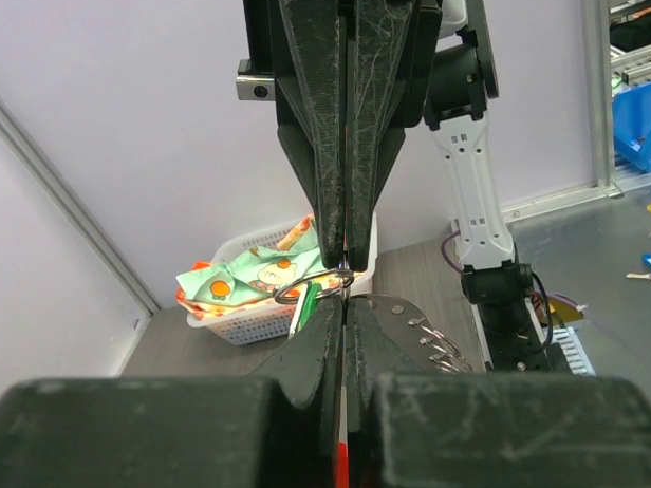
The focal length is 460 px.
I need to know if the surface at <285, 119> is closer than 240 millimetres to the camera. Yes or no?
yes
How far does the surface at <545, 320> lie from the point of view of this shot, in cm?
64.0 centimetres
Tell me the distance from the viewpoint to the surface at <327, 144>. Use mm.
132 millimetres
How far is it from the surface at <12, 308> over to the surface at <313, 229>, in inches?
21.4 inches
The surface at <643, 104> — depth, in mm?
859 millimetres
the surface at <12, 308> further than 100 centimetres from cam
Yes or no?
no
